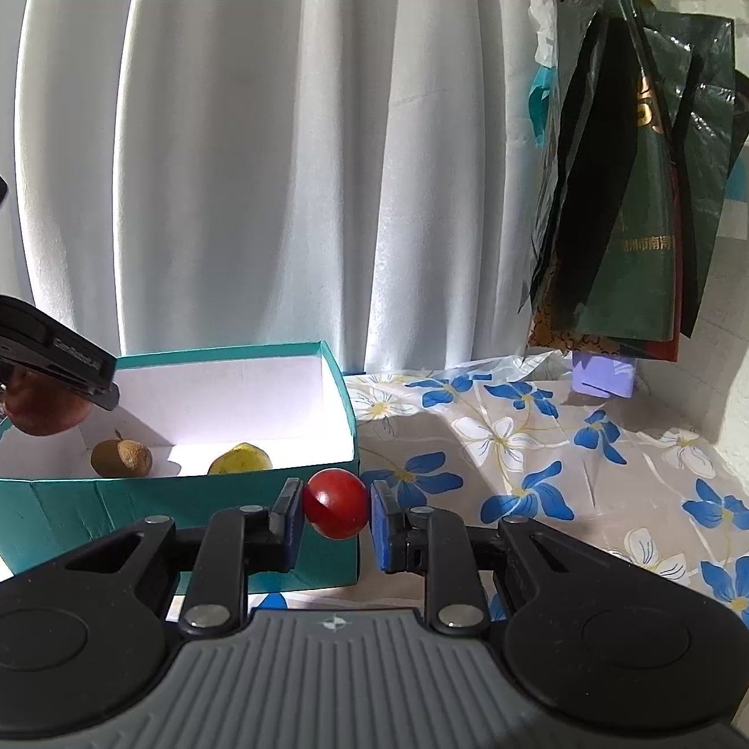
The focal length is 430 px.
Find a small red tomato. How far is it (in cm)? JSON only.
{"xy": [336, 500], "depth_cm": 12.7}
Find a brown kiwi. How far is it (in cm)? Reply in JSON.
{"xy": [115, 458], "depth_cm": 38.2}
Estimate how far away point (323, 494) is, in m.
0.128
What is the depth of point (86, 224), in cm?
46.4
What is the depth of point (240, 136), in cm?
45.1
